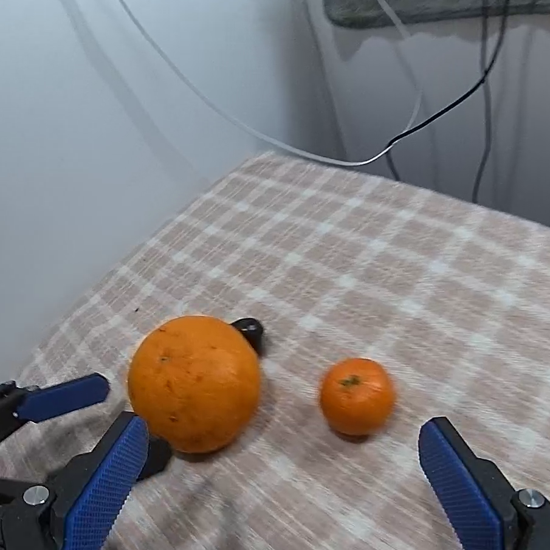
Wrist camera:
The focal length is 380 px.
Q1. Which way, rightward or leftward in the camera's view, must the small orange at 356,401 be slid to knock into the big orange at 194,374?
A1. leftward

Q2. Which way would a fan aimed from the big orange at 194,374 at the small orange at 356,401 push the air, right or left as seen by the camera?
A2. right

